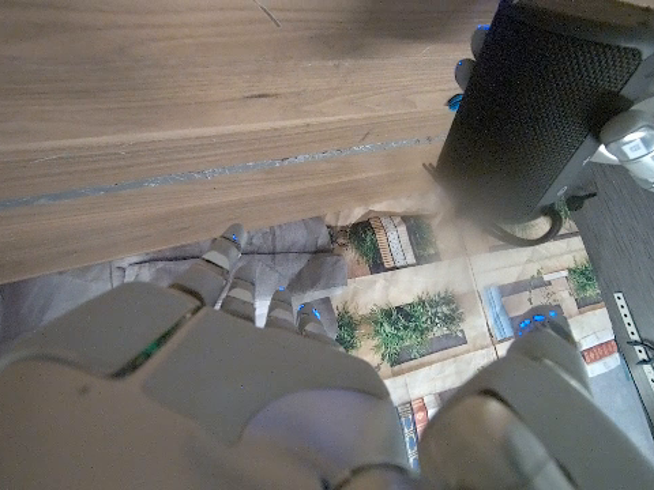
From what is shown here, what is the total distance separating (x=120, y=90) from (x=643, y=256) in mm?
2606

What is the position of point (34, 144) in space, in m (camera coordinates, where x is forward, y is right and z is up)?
(0.235, -0.233, 0.073)

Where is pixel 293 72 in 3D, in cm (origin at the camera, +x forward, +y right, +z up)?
(26.2, -2.9, 13.5)

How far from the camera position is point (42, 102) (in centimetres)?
20.6

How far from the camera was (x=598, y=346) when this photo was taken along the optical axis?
87.6cm

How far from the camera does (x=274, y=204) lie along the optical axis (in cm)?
52.8

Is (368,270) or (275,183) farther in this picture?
(368,270)

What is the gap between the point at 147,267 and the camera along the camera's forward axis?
1.768 feet

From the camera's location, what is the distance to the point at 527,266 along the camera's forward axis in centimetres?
84.8

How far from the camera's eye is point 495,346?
726 mm

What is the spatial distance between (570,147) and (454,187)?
6.4cm

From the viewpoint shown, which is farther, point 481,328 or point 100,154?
point 481,328

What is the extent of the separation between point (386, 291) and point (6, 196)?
0.599 meters

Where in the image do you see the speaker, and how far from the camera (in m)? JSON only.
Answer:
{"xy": [540, 98], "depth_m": 0.158}

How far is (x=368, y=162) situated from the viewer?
49.4 cm

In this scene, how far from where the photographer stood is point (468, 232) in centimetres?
79.9

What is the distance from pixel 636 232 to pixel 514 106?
243.6cm

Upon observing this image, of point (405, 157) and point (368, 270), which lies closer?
point (405, 157)
